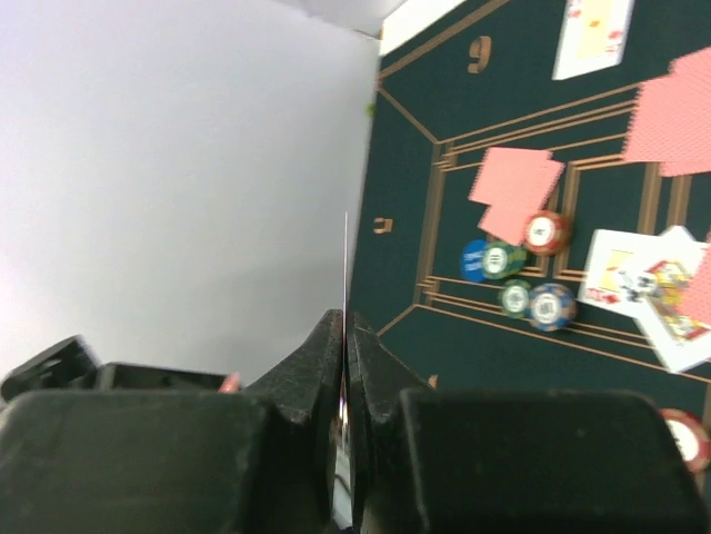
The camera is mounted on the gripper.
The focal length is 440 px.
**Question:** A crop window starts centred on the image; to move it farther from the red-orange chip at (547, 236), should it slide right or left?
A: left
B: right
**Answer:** A

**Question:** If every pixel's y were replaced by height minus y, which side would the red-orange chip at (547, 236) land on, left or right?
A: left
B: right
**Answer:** B

